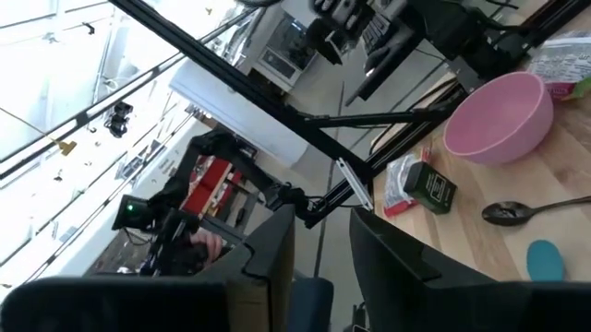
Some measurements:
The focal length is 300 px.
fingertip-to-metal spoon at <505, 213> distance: 39.1 centimeters
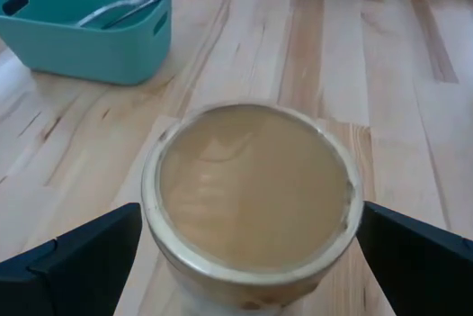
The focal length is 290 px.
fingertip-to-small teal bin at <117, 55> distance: 19.1 centimeters
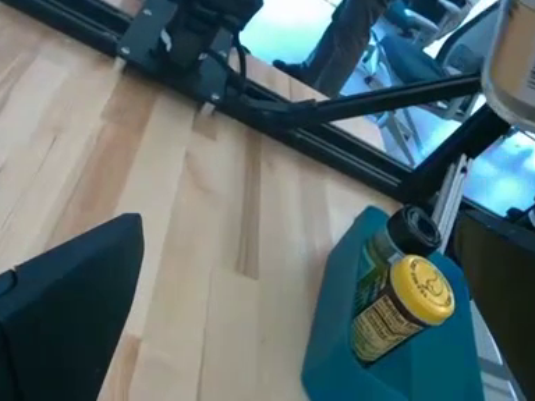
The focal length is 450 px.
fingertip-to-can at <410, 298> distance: 22.6 centimeters
